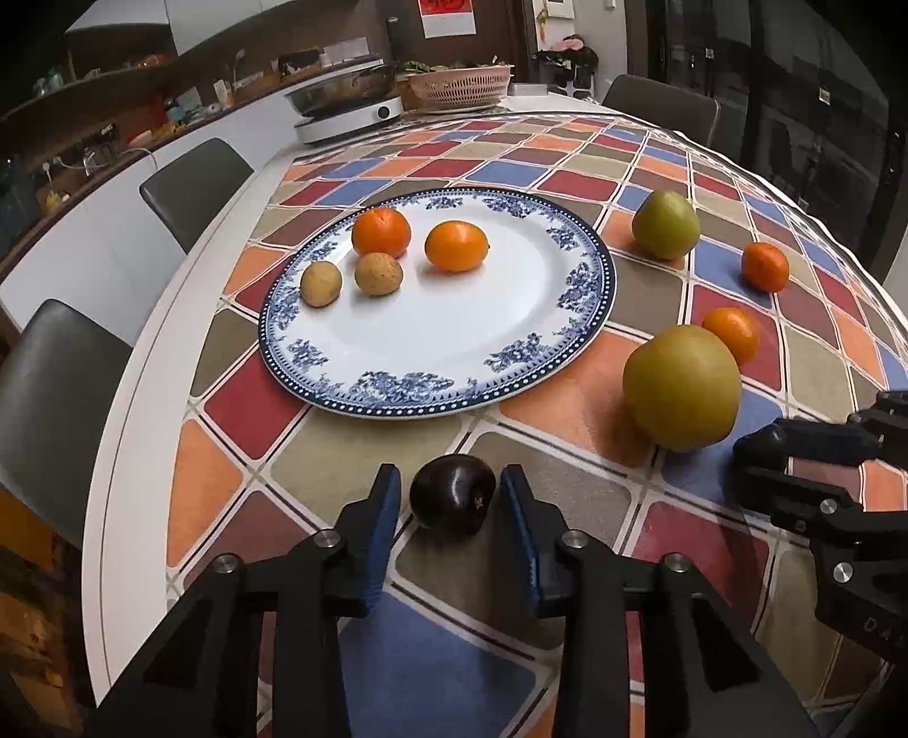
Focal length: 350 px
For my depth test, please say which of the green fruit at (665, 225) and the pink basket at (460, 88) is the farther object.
The farther one is the pink basket.
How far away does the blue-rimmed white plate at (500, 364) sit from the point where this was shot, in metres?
Its depth is about 0.148 metres.
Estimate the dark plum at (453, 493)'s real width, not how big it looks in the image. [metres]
It measures about 0.026 metres.
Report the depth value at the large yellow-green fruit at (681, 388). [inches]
It's about 3.8 inches away.
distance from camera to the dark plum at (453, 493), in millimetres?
105 millimetres from the camera.
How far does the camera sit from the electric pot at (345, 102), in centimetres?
The depth is 51.1 centimetres.
